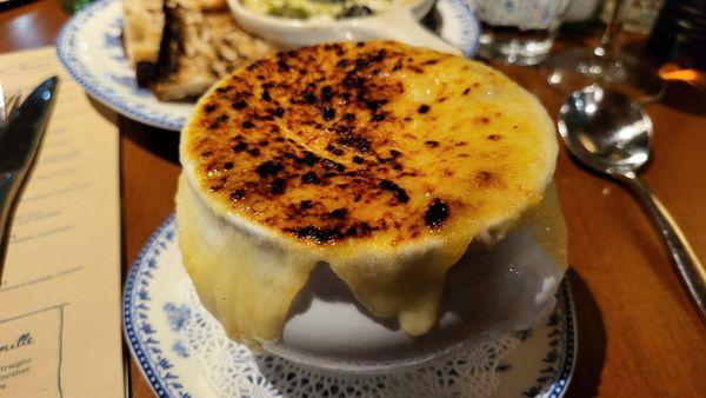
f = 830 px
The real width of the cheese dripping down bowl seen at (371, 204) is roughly 11.1 centimetres.
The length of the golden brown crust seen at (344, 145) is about 10.9 centimetres.
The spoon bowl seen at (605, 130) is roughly 3.8 centimetres across.
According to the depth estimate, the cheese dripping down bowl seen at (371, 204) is 23.3 centimetres from the camera.
